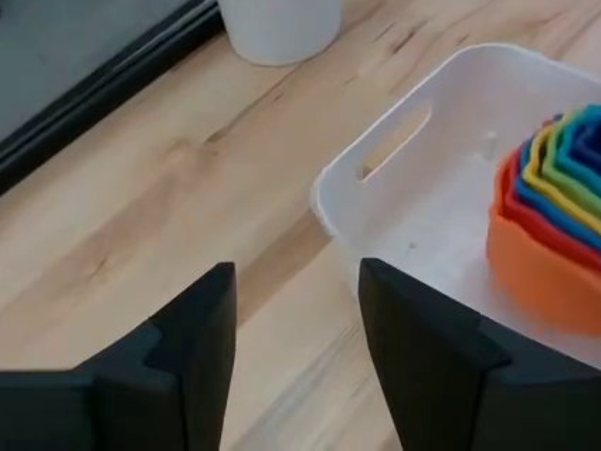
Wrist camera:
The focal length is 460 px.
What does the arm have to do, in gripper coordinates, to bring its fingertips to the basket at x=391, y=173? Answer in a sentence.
Measured from the fingertips in the end effector's frame, the basket at x=391, y=173 lies 0.070 m right, 0.021 m down and 0.160 m forward.
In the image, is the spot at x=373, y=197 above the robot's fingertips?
Yes.
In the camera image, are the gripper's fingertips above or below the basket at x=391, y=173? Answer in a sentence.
In the camera image, the gripper's fingertips are below the basket at x=391, y=173.
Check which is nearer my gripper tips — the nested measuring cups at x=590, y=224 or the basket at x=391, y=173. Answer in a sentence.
Of the nested measuring cups at x=590, y=224 and the basket at x=391, y=173, the fingers are closer to the nested measuring cups.
